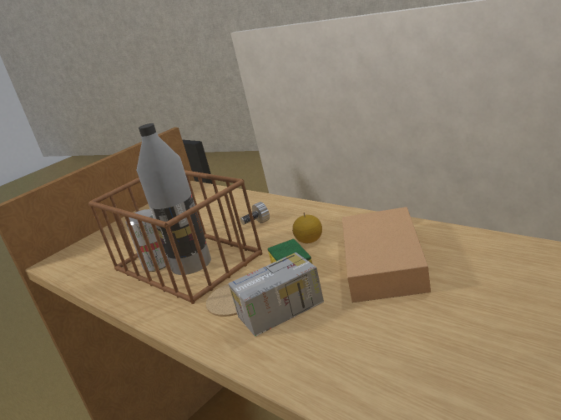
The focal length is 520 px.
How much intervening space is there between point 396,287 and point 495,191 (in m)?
0.590

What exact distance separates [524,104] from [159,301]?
0.893 metres

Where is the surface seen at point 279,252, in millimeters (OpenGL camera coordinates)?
(-2, -83, -1002)

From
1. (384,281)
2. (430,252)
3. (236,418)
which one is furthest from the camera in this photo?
(236,418)

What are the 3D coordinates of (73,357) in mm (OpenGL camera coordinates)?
(-554, -398, -1402)

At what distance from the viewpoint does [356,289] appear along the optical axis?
86.6 centimetres

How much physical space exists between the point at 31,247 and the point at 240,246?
1.900ft

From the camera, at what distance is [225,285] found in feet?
3.301

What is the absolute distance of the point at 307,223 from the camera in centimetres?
106.3

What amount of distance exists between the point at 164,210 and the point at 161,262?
5.98 inches

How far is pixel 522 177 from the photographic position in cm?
124.3

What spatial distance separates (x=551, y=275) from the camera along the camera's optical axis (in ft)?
2.737

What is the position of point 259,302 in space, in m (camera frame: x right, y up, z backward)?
(-0.034, -0.147, -0.834)

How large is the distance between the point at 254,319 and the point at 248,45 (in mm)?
1059

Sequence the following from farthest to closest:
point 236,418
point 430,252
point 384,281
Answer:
point 236,418, point 430,252, point 384,281

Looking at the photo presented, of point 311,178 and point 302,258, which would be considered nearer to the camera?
point 302,258

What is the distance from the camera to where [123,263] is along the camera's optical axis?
112.1 cm

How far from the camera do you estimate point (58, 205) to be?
1.312m

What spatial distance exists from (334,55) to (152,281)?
798mm

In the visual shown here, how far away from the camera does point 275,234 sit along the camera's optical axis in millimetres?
1164

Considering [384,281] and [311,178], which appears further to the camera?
[311,178]

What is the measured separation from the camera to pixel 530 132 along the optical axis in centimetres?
118.3
